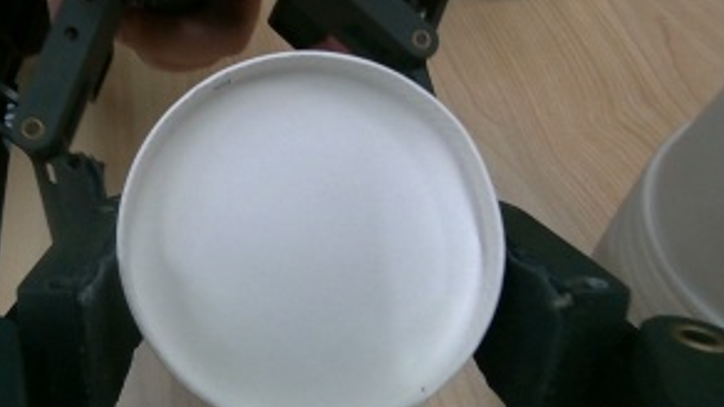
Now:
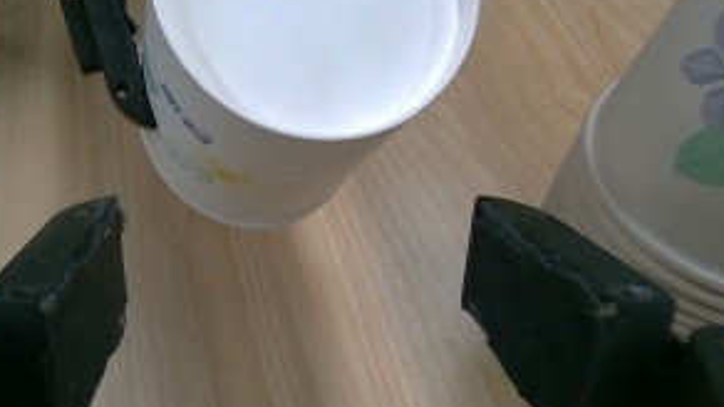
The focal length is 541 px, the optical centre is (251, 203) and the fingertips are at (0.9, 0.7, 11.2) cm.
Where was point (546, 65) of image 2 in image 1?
[607, 80]
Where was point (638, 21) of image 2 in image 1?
[715, 29]
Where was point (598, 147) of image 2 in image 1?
[659, 206]
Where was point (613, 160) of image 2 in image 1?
[672, 225]
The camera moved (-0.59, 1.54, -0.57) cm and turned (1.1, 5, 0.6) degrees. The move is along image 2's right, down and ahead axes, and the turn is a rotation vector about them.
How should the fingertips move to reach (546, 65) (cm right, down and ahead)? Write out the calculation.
Match in image 1: (607, 80)
Lens distortion: small
With the camera's turn undone = (607, 80) rotated by (-1.1, -5, -0.6) degrees = (540, 94)
Shift in y = 94 − 65 = 29 px
Pixels from centre = 94 − 203 = -109 px
Depth = (focal length × move down − pixels from centre × move ahead) / shift = (541 × 1.54 − (-109) × (-0.57)) / 29 = (833.14 − 62.13) / 29 = 771.01 / 29 = 26.6 cm
Right of the camera = (x − centre x) × depth / focal length = (546 − 251) × 26.6 / 541 = 14.5 cm
Down from the camera = (y − centre y) × depth / focal length = (65 − 203) × 26.6 / 541 = -6.8 cm
From the fingertips = (right, down, depth) − fingertips = (14.5, -6.8, 26.6) − (0.9, 0.7, 11.2) = (13.6, -7.5, 15.4) cm
Would the fingertips close on that exact spot? no
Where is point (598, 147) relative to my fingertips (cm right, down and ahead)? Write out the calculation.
Match in image 1: (659, 206)
Lens distortion: small
With the camera's turn undone = (659, 206) rotated by (-1.1, -5, -0.6) degrees = (589, 212)
Shift in y = 212 − 147 = 65 px
Pixels from centre = 212 − 203 = 9 px
Depth = (focal length × move down − pixels from centre × move ahead) / shift = (541 × 1.54 − 9 × (-0.57)) / 65 = (833.14 − (-5.13)) / 65 = 838.27 / 65 = 12.9 cm
Right of the camera = (x − centre x) × depth / focal length = (598 − 251) × 12.9 / 541 = 8.3 cm
Down from the camera = (y − centre y) × depth / focal length = (147 − 203) × 12.9 / 541 = -1.3 cm
From the fingertips = (right, down, depth) − fingertips = (8.3, -1.3, 12.9) − (0.9, 0.7, 11.2) = (7.4, -2.0, 1.7) cm
Would the fingertips close on that exact spot? no
